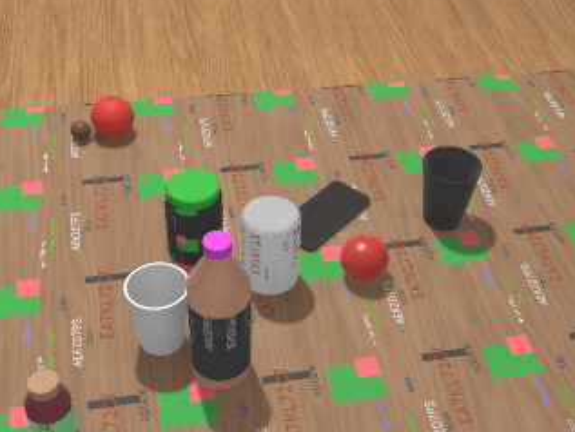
Operator: Between the cup seen at [443, 195] and the bottle seen at [51, 414], which is further from where the shot was taken?
Robot: the cup
Operator: Between the surface at [124, 102] and the surface at [265, 305], which is further from where the shot was taken?
Robot: the surface at [124, 102]
Operator: Between the surface at [438, 77] and the can seen at [271, 244], which is further from where the shot was taken?
Robot: the surface at [438, 77]
Operator: Let me know the depth of the surface at [263, 245]. Round it.
Robot: about 110 centimetres
Operator: Find the distance between the surface at [151, 251] and the camera. Round it.
Robot: about 122 centimetres
Operator: Tell me the distance from the viewpoint to the surface at [291, 222]. Round it.
Robot: about 110 centimetres
Operator: Compute the norm of the vector from the can seen at [271, 244] to the bottle seen at [51, 414]. Round it.
Robot: about 32 centimetres
Operator: Work out how far the surface at [285, 253] is from the camera's viewpoint. Round it.
Robot: about 111 centimetres
